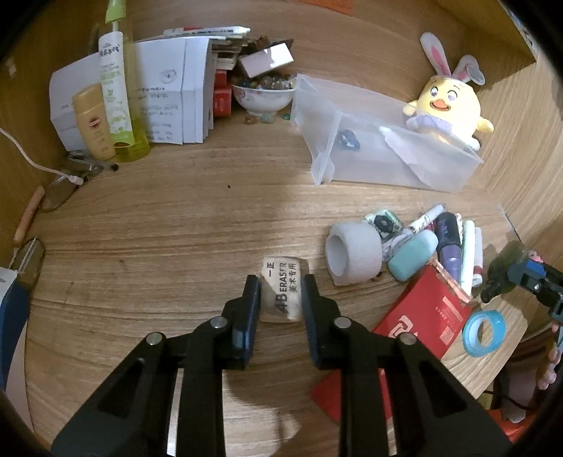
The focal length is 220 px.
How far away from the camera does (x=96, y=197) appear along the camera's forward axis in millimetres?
164

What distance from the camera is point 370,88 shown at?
1.178ft

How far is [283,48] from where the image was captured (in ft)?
0.766

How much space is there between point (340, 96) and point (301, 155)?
5.35 inches

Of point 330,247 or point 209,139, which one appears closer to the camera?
point 330,247

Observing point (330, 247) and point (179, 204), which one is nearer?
point (330, 247)

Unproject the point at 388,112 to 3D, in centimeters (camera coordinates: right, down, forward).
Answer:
(18.4, -19.8, 30.0)

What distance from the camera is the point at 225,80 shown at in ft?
0.753

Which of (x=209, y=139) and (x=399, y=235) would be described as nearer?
(x=399, y=235)

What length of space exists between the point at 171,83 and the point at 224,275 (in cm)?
20.7

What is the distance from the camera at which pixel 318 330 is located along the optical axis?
0.244 feet

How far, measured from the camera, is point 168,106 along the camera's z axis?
0.632 ft

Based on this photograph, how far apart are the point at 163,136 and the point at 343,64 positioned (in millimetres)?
345

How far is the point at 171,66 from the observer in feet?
0.515

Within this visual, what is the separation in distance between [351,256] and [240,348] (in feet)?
0.261

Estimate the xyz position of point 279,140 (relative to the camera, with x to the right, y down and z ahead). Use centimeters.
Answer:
(-0.2, -11.2, 26.2)

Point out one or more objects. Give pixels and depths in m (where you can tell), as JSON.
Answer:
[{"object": "beige eraser", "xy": [281, 289], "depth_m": 0.117}, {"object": "blue tape ring", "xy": [484, 328]}, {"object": "white tape roll", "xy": [353, 255], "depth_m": 0.118}, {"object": "red packet", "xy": [422, 315], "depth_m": 0.112}]

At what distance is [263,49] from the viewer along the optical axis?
228mm
